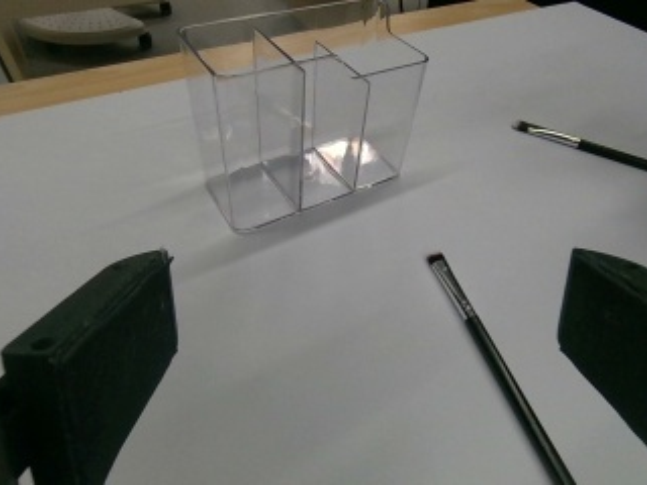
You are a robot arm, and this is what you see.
The spot at pixel (x=278, y=409) appears at a camera distance of 19.6 centimeters.
A straight line from the spot at pixel (x=344, y=304) to the spot at pixel (x=288, y=255) would be 4.6 centimeters long.
Between the spot at pixel (x=375, y=340) and the spot at pixel (x=288, y=255), the more distant from the lens is the spot at pixel (x=288, y=255).
The depth of the spot at pixel (x=53, y=95) is 39.1 centimeters.
The distance from the camera to the spot at pixel (x=233, y=423) is 19.0 centimeters.
The range from the camera to the spot at pixel (x=344, y=304) is 23.6 centimeters.
Relative to the camera, the spot at pixel (x=437, y=285) sits at a depth of 24.9 centimeters.
